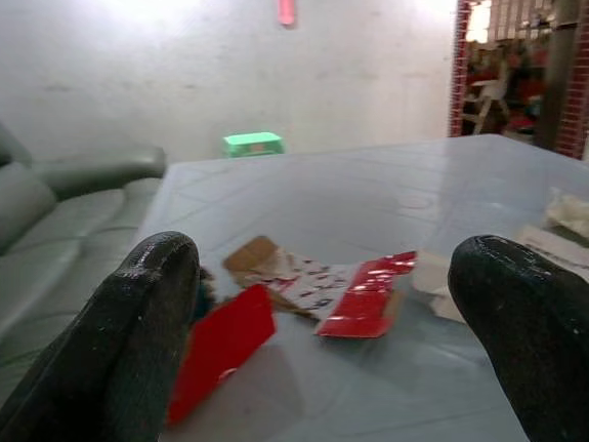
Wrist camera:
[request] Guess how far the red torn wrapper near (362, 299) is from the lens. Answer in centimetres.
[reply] About 35.0 centimetres.
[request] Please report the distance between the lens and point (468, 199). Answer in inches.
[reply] About 24.0 inches from the camera.
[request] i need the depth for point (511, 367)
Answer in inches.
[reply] Approximately 3.1 inches.
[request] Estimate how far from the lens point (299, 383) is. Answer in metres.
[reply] Maybe 0.285 metres.
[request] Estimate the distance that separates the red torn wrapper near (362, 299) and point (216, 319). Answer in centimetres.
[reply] About 13.2 centimetres.
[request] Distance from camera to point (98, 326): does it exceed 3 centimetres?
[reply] Yes.
